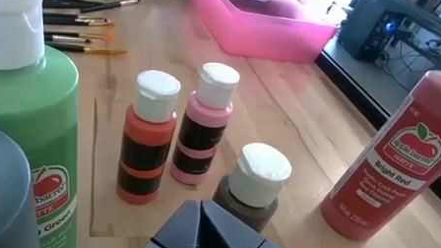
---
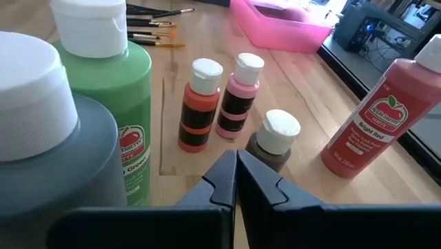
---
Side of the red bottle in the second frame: right.
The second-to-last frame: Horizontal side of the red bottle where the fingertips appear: left
